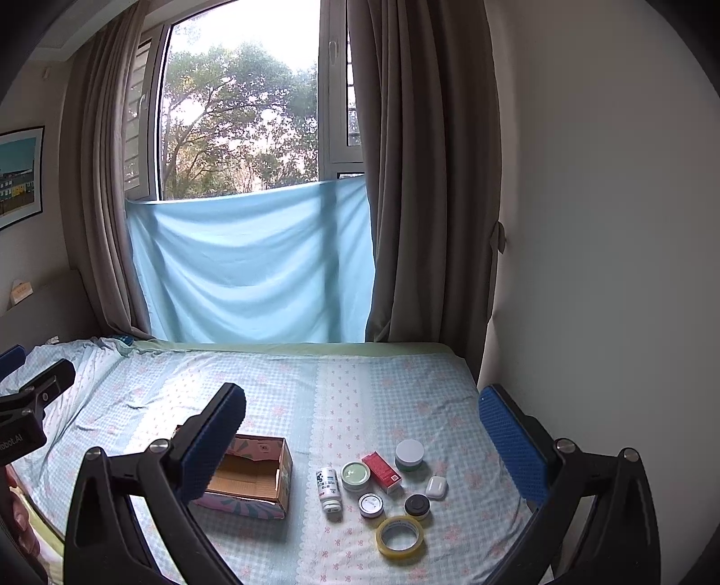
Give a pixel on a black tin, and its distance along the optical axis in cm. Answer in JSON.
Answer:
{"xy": [417, 506], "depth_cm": 45.6}

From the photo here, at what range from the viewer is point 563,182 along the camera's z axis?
0.53 m

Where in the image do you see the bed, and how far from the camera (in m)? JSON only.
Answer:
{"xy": [360, 386], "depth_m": 0.865}

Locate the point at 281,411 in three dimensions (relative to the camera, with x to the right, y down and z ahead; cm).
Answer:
(-23.9, 31.1, 76.6)

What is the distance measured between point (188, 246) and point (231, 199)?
32.4 centimetres

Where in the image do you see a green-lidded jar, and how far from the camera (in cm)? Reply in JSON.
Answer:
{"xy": [355, 475], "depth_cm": 54.3}

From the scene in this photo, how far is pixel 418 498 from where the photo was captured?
47.4 centimetres

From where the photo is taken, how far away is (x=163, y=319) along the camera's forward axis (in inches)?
50.71

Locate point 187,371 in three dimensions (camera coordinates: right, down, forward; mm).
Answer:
(-675, 245, 908)

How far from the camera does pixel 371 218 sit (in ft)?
3.12

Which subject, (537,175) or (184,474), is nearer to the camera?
(184,474)

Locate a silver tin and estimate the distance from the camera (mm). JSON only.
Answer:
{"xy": [371, 505], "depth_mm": 476}

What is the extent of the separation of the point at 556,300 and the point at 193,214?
1.45 m

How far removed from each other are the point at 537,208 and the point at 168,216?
60.10 inches

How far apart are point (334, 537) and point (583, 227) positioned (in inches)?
35.69

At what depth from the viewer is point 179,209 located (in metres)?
1.04

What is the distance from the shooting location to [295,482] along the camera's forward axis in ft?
1.83

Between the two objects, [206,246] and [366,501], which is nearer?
[366,501]

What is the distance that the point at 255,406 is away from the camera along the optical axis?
2.566ft

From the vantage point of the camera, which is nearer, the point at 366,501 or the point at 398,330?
the point at 366,501

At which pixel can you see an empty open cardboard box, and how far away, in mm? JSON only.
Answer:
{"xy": [252, 477], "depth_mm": 555}

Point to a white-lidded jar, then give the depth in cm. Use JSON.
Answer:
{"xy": [409, 455], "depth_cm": 57.3}

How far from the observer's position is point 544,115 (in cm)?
51.9
